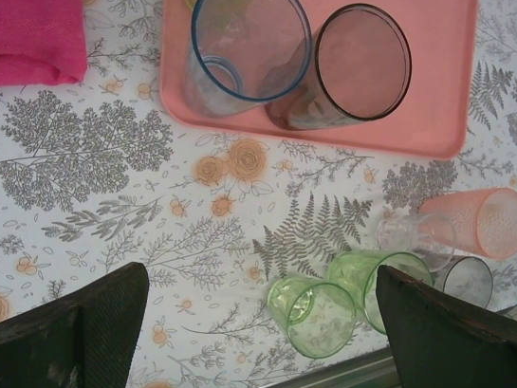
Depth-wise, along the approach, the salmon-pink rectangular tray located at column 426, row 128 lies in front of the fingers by 31.2 centimeters.
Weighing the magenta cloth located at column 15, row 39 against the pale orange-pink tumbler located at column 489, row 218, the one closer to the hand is the magenta cloth.
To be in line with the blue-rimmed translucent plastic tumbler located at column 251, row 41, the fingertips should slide 0.9 centimeters to the left.
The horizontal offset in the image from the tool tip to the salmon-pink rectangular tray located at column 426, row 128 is 20.7 centimeters to the right.
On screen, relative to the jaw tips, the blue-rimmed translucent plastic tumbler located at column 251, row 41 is higher.
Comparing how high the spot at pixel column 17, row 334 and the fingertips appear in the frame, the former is lower.
